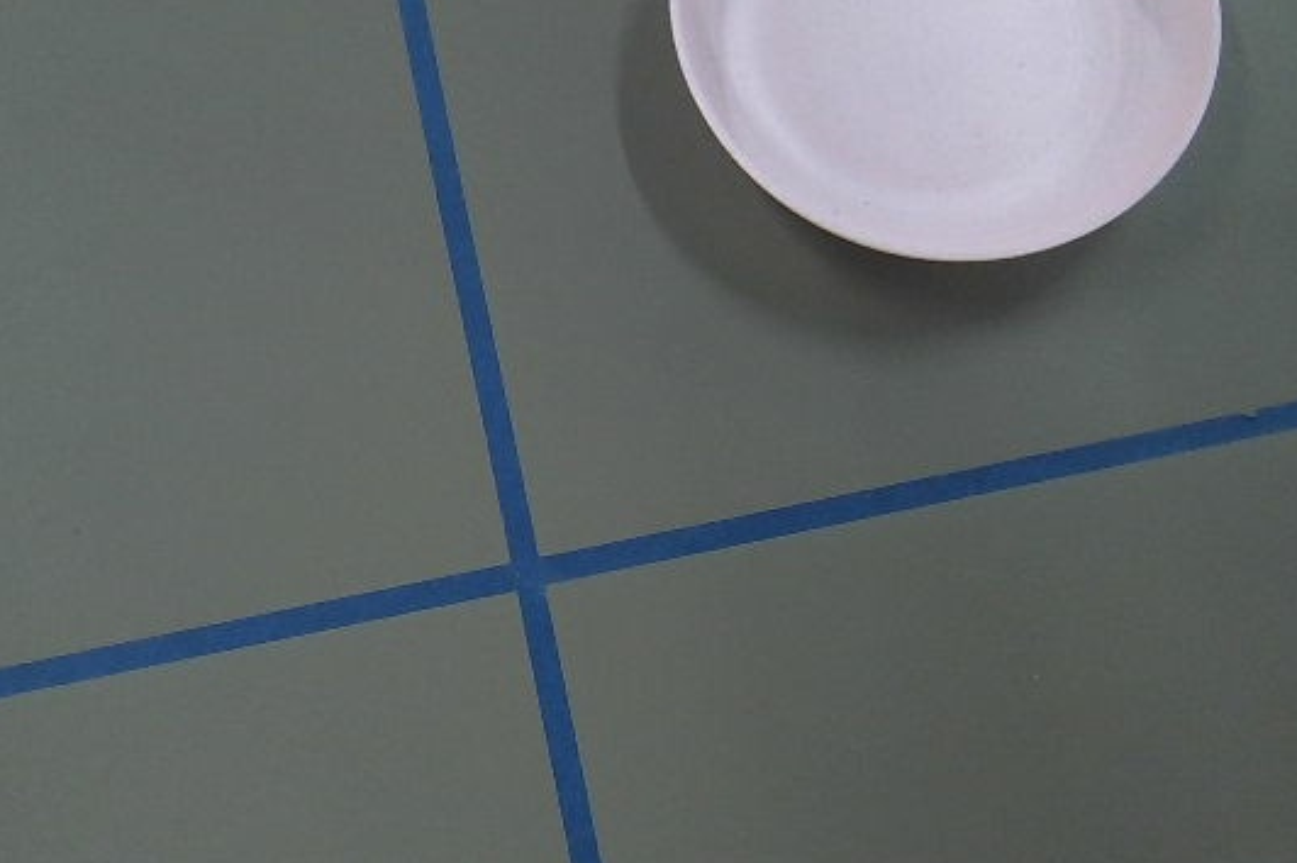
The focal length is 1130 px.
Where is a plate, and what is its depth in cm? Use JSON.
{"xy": [954, 86], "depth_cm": 42.5}
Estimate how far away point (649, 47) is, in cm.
43.1
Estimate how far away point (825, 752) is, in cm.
39.4
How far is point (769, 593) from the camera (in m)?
0.402
